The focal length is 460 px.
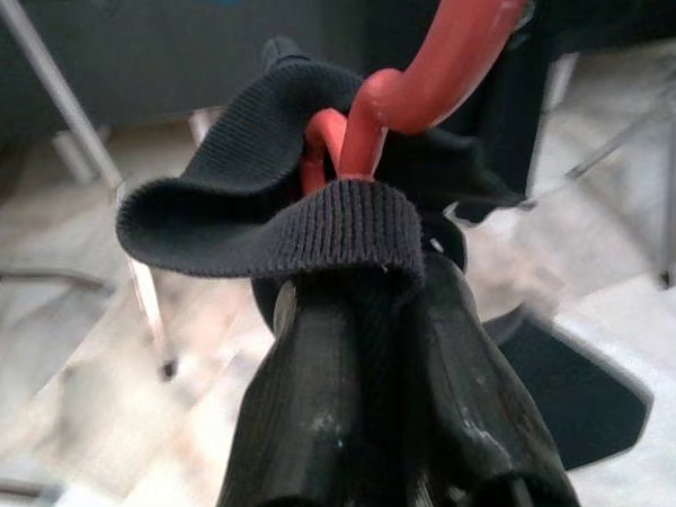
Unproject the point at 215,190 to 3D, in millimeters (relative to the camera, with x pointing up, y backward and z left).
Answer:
(13, -94, 25)

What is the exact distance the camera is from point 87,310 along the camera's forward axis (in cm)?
104.4

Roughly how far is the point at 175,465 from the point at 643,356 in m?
0.882

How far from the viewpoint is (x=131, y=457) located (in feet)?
2.623

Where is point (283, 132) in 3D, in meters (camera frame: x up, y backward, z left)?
(0.028, -0.107, 0.013)

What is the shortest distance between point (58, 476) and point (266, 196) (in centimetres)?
92.9

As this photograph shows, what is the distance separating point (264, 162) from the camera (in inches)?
4.12

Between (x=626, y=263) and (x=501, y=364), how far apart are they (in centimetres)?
112.0

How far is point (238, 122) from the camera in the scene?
0.106 m

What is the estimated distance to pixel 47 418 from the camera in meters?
0.863

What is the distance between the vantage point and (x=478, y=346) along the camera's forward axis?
0.062 metres

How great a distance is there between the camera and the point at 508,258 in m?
1.039

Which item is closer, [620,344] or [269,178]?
[269,178]

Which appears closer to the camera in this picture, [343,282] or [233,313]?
[343,282]

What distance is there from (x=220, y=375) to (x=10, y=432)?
1.317ft

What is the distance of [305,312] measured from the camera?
0.067 meters

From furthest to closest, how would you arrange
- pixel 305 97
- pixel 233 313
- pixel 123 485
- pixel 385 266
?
1. pixel 233 313
2. pixel 123 485
3. pixel 305 97
4. pixel 385 266

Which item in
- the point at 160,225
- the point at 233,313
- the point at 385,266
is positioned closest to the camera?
the point at 385,266

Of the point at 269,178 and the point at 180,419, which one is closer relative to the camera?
the point at 269,178

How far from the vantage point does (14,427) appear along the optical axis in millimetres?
857

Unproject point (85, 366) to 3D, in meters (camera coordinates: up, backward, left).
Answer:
(-0.235, -0.936, 0.526)

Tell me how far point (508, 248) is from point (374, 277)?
1.066 m
